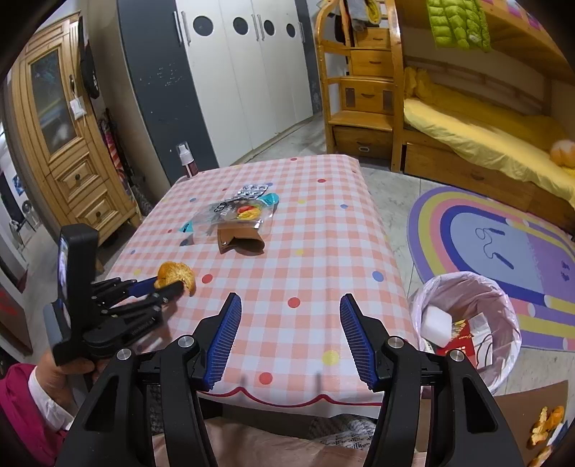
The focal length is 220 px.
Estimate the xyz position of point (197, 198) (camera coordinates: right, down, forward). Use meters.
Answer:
(-0.192, -0.095, 0.422)

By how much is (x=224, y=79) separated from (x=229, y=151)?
20.88 inches

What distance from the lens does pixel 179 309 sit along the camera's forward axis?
0.761 ft

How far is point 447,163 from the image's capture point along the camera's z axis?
38.10 inches

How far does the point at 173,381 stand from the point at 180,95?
136.3cm

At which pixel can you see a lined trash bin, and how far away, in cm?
(467, 323), 34.8 cm

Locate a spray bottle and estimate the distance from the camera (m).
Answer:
[185, 158], 0.478 m

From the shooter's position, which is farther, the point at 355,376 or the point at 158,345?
the point at 158,345

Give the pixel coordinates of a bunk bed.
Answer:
[467, 108]

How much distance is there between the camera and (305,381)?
0.160m

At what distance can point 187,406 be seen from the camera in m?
0.046

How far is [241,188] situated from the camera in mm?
417

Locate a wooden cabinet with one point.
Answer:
(61,144)

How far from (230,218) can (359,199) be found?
0.673 feet

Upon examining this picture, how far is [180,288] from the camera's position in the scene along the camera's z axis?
235 millimetres

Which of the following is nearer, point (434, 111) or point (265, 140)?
point (434, 111)

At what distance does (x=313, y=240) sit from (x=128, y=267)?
1.013 feet

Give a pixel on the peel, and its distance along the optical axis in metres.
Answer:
(178,275), 0.239 metres

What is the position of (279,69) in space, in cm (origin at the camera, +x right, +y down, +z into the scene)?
(-10.3, -155.9, 152.3)

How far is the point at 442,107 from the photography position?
1.222m

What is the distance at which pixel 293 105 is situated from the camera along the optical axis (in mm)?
1889

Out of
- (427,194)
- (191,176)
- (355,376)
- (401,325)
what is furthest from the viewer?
(427,194)
